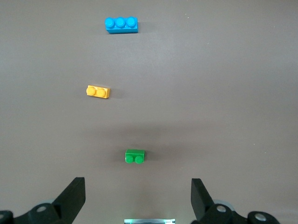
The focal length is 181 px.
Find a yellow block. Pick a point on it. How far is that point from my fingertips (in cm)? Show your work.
Where the fingertips would meet: at (139, 182), depth ≈ 16.4 cm
Yellow block: at (98, 92), depth ≈ 55.8 cm
Ahead = object depth - fingertip depth = 55.8 - 16.4 = 39.4 cm
Right of the fingertips ≈ -15.0 cm
Down from the fingertips ≈ -13.0 cm
Distance = sqrt(ahead^2 + right^2 + down^2) = sqrt(39.4^2 + (-15.0)^2 + (-13.0)^2) = 44.1 cm
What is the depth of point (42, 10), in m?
0.56
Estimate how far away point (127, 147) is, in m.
0.64
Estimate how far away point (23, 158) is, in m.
0.65
